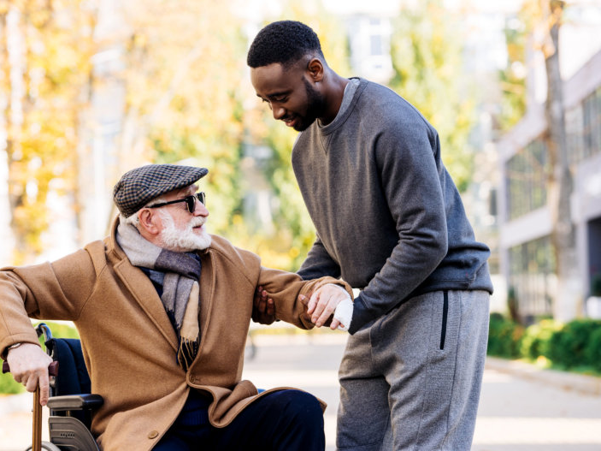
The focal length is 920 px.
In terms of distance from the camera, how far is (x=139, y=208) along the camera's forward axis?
3.66 m

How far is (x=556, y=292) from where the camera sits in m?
16.4

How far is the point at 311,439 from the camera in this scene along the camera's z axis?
10.6ft

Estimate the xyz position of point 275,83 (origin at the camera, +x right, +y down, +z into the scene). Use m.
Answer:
(-0.08, -0.49, 3.13)

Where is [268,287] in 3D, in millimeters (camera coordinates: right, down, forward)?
(-126, 249, 3650)

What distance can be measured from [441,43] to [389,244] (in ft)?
100

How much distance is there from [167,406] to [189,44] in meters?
19.0

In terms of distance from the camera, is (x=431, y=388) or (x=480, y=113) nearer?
(x=431, y=388)

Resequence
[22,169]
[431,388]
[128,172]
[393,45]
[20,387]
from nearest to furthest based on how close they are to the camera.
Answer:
[431,388], [128,172], [20,387], [22,169], [393,45]

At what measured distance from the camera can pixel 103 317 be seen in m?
3.46

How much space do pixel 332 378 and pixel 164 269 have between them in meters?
10.5

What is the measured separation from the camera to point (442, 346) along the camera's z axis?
3161 millimetres

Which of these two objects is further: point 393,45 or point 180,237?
point 393,45

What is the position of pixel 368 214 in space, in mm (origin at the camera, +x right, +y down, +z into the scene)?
(235, -39, 3188)

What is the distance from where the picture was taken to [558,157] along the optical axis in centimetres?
1612

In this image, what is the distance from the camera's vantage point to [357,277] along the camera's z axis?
3.35 m

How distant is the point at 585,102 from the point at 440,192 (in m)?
23.5

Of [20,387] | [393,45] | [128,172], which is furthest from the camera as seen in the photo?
[393,45]

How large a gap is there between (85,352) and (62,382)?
0.77ft

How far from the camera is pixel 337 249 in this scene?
11.1ft

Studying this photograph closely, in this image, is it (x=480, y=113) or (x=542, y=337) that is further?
(x=480, y=113)

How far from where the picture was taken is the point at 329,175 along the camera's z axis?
10.8 feet

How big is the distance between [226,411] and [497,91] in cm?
4640
